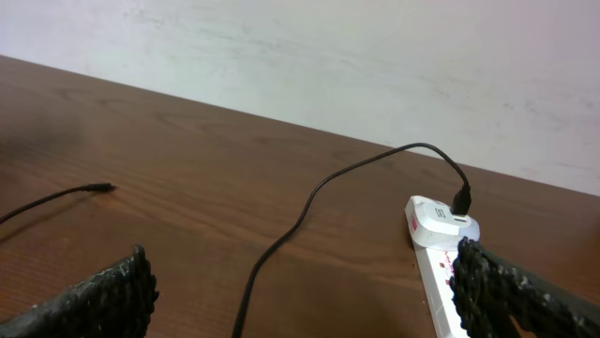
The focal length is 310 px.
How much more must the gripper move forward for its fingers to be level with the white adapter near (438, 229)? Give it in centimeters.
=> 19.2 cm
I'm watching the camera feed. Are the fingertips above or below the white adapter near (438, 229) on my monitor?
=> below
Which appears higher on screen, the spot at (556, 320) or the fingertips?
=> the fingertips
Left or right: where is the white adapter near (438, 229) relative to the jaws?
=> right
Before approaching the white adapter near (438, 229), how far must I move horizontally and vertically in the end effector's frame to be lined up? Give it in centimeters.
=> 14.7 cm to the right / 12.0 cm down
